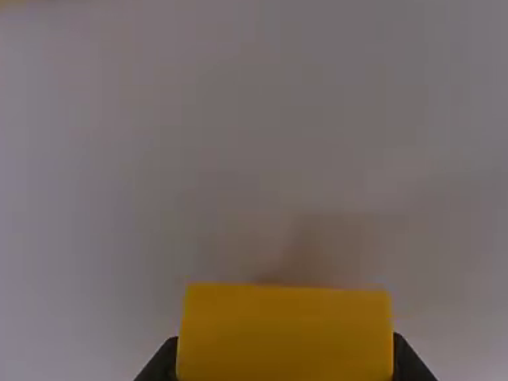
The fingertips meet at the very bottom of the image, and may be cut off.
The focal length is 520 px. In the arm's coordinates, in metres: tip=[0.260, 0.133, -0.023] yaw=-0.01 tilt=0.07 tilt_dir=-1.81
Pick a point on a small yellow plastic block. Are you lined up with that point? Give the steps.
Small yellow plastic block: at (286, 361)
Going straight down, the gripper lands at: (285, 365)
Gap right in the image ≈ 0.001 m
Gap up in the image ≈ 0.015 m
Image right, in the arm's axes = (cos(yaw), sin(yaw)) = (cos(-0.01), sin(-0.01)) = (1.000, -0.010)
Image up, in the arm's axes = (-sin(yaw), cos(yaw)) = (0.010, 1.000)
Move = gap right × image right + gap up × image up = 0.001 × (1.000, -0.010) + 0.015 × (0.010, 1.000) = (0.001, 0.015) m
Target = tip + move = (0.260, 0.133) + (0.001, 0.015) = (0.261, 0.148) m
Length of the move = √(0.001² + 0.015²) = 0.015 m
Lined up (within 0.02 m)? 0.015 < 0.02, so yes
